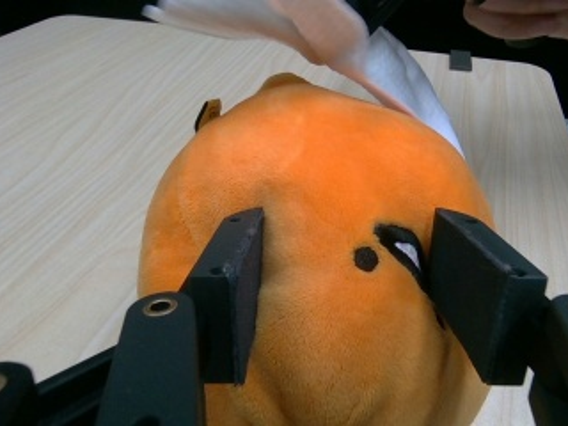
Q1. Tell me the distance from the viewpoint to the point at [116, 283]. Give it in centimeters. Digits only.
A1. 19.7

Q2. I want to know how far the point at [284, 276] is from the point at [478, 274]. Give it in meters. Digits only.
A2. 0.041

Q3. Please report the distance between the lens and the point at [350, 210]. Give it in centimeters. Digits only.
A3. 9.4

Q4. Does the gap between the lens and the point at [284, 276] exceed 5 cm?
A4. yes

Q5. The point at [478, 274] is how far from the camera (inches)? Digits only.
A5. 2.9

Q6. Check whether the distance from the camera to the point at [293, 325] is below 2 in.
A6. no

